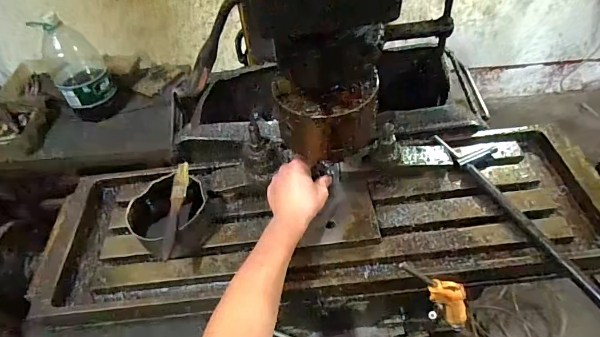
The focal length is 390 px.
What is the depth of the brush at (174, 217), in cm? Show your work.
Opposite edges: (184, 162), (167, 259)
Actual span across the line of sight: about 13.5 cm
Span in the image = sqrt((184 - 167)^2 + (259 - 162)^2) = 98 px
Distance from the camera = focal length * actual span / span in the image = 390 * 13.5 / 98 = 53.7 cm
